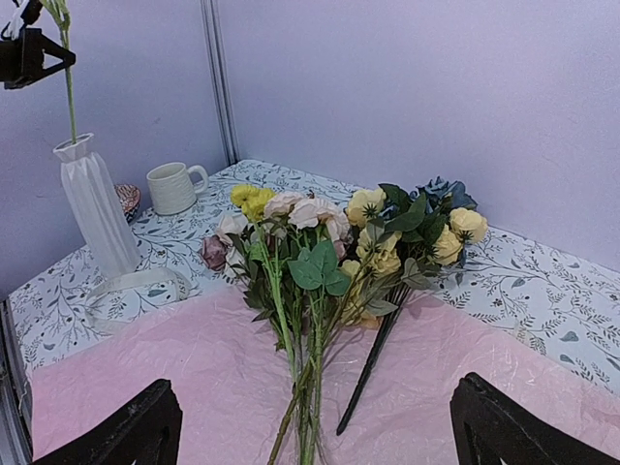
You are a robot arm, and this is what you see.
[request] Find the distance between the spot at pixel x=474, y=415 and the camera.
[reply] about 8.0 centimeters
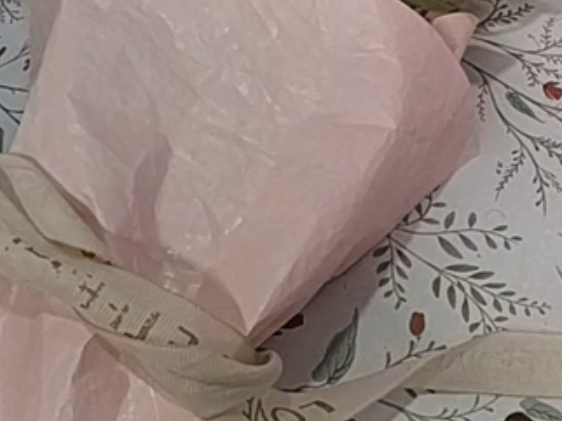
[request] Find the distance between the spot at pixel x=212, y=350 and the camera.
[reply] about 14.8 centimeters
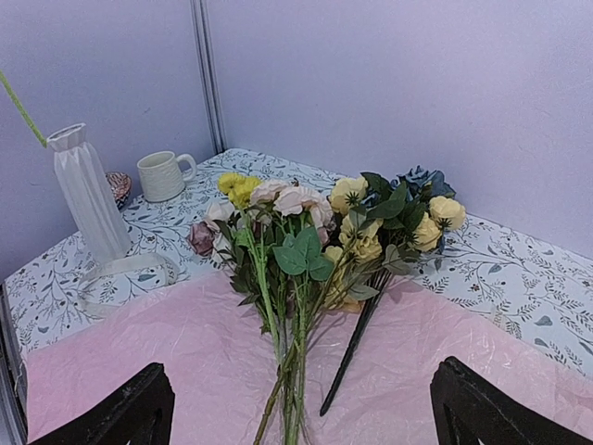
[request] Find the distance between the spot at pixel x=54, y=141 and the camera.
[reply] about 35.7 centimeters
